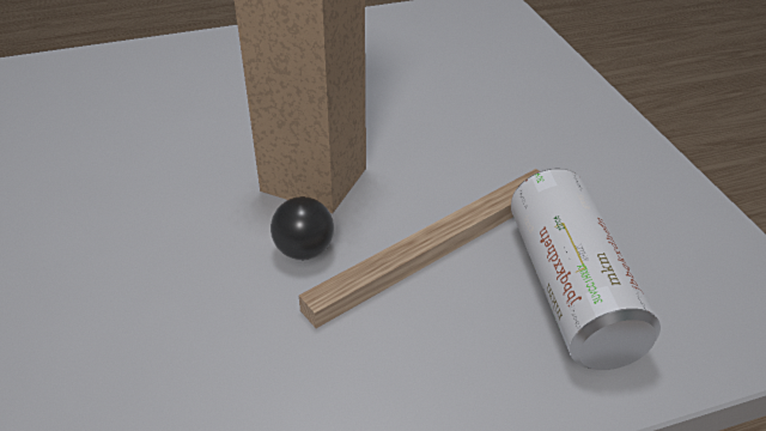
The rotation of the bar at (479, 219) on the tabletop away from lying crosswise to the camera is 38 deg.
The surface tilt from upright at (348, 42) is 0 deg.
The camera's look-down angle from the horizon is 42 deg.
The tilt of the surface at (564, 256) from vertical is 49 deg.
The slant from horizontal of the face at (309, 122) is 90 deg.
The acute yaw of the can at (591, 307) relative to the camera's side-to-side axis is 82 deg.
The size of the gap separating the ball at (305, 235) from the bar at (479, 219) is 2.3 centimeters.
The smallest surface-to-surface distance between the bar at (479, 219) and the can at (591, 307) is 0.6 centimeters.
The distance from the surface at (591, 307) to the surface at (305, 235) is 18.3 centimeters.
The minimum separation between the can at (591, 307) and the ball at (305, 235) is 12.4 centimeters.
